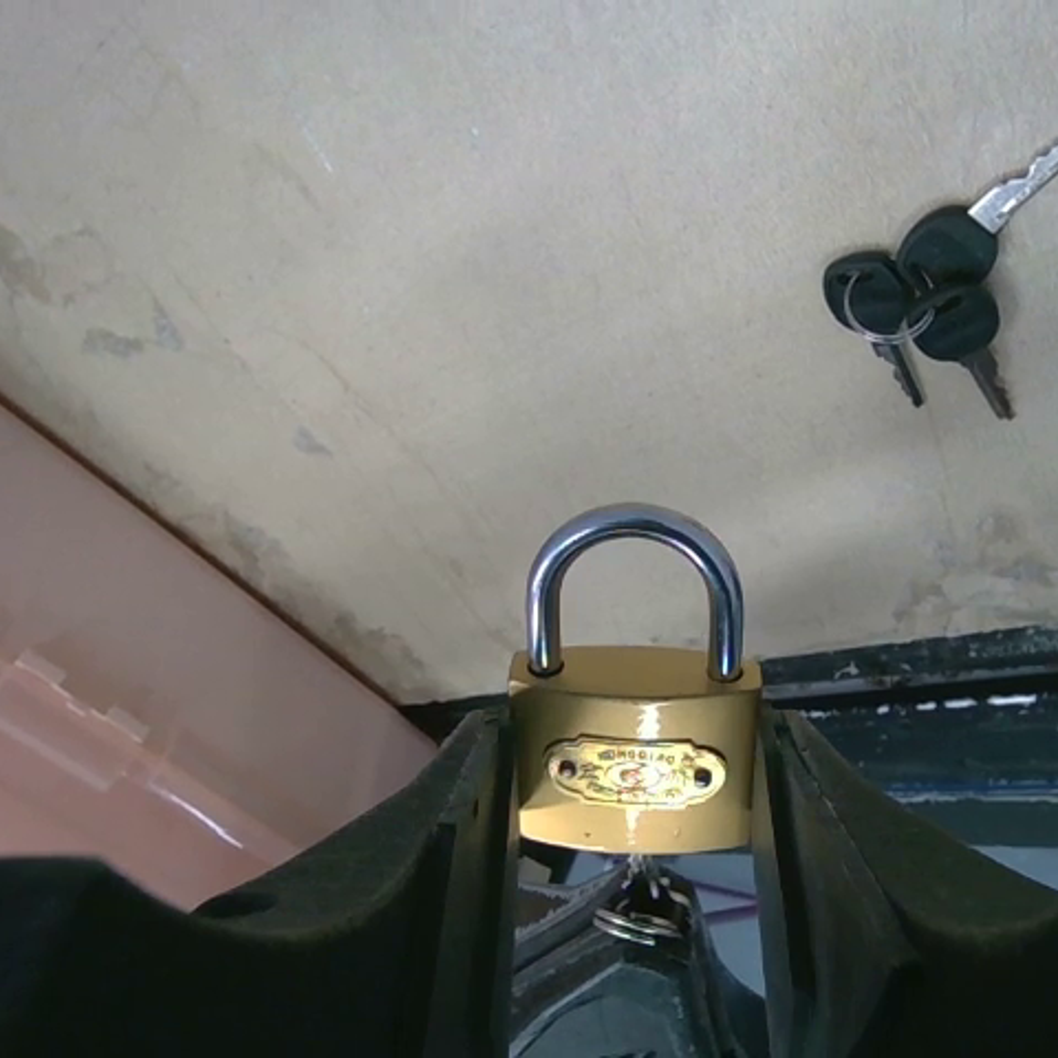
(1) Does the brass padlock at (635, 715) measure less than 3 in from side to side?
Solution: Yes.
(2) Taking depth into account, what's the distance between the steel shackle at (629, 519) and the key blade at (1006, 197)? Reply in plain English.
Solution: Somewhere around 6.0 in.
(3) Can you see whether the key blade at (1006, 197) or the steel shackle at (629, 519) is farther from the camera? Reply in plain English.
Solution: It's the key blade.
